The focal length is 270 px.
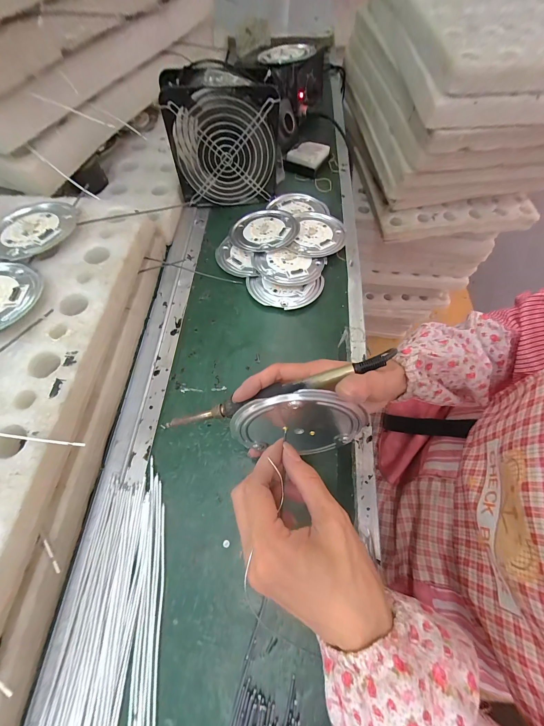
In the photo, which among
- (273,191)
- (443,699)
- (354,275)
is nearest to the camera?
(443,699)

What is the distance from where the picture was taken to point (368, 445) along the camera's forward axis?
0.288m

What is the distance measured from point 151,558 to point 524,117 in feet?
2.625

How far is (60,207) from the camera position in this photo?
0.336 meters

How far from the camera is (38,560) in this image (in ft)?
0.752

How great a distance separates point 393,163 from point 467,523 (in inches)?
25.94

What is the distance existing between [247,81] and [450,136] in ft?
1.167

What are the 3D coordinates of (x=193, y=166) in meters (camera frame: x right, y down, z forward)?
(-0.116, -0.289, 0.402)

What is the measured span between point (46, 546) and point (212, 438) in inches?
6.28

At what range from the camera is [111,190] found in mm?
438

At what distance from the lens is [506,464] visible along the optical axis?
0.735 ft

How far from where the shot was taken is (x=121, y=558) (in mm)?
247

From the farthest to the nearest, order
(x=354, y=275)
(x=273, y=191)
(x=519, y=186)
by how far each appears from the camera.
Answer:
(x=519, y=186) → (x=273, y=191) → (x=354, y=275)

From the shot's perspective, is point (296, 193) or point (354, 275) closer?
point (354, 275)

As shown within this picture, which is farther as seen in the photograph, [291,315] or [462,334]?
[291,315]

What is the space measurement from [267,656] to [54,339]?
33.7cm

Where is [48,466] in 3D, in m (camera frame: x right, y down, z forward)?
(-0.183, 0.085, 0.224)

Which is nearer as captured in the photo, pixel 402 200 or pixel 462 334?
pixel 462 334

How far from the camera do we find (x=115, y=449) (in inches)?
11.46

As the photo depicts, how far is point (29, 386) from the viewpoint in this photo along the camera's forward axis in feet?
0.804

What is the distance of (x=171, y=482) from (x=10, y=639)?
150 mm

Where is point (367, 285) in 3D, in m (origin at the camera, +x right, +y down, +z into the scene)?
(0.327, -0.266, 0.938)

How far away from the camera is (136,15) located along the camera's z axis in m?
0.432
